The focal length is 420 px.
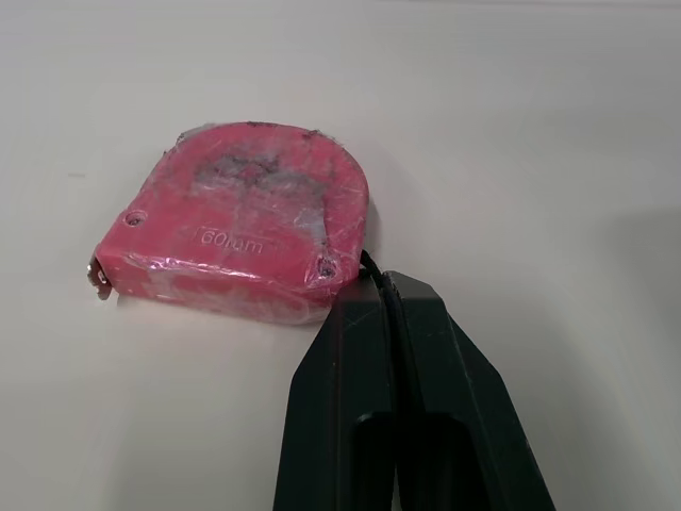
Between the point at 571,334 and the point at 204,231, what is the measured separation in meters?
0.09

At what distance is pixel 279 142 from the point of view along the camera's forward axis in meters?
0.11

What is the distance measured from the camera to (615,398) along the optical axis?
0.10m

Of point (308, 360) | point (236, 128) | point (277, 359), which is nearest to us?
point (308, 360)

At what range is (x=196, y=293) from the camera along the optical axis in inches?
3.67

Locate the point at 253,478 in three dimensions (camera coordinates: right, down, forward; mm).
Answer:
(-17, 44, 79)

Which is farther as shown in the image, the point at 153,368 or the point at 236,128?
the point at 236,128

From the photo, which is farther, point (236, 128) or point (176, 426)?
point (236, 128)

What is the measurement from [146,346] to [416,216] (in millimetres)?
79

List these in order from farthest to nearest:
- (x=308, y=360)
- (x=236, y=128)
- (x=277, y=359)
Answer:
(x=236, y=128)
(x=277, y=359)
(x=308, y=360)

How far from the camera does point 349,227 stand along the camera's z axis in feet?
0.32

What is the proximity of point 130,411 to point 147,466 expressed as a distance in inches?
0.47

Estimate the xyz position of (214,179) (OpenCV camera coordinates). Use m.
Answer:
(-0.031, -0.018, 0.103)

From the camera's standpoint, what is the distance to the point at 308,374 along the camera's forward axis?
0.07 meters

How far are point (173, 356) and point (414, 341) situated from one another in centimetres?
5.5

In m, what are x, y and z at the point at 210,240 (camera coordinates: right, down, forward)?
(-0.029, -0.002, 0.091)

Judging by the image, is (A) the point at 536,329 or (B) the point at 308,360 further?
(A) the point at 536,329

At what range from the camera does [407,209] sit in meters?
0.12

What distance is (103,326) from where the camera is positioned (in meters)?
0.09

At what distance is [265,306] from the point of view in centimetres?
9.2

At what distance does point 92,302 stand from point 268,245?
0.146 ft

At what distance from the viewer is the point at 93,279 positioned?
0.09 metres
